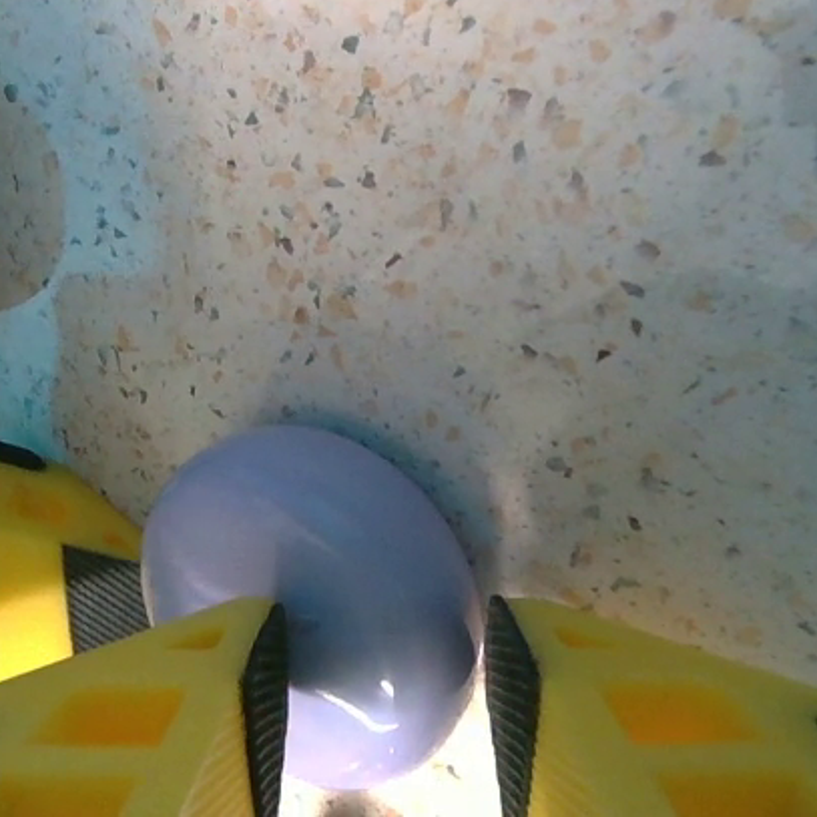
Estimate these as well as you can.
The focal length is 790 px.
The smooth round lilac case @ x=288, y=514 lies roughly 2 cm from the fingertips.
